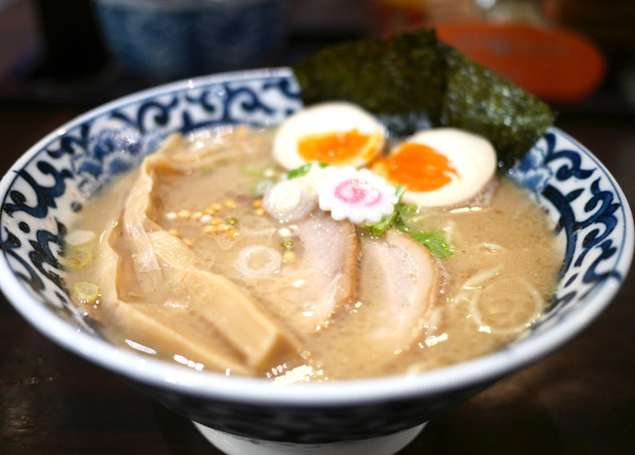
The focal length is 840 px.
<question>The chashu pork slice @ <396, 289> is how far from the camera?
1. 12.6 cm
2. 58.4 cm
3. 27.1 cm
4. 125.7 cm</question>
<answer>3.</answer>
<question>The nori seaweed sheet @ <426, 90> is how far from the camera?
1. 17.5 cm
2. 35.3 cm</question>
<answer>2.</answer>
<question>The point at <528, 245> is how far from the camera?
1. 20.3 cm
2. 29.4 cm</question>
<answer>2.</answer>
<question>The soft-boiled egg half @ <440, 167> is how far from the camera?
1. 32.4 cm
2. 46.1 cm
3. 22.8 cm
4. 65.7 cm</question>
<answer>1.</answer>
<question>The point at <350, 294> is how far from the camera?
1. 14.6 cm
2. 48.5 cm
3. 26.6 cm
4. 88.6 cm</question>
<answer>3.</answer>
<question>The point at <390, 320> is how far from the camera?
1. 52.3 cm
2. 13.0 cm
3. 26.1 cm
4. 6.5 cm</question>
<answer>3.</answer>
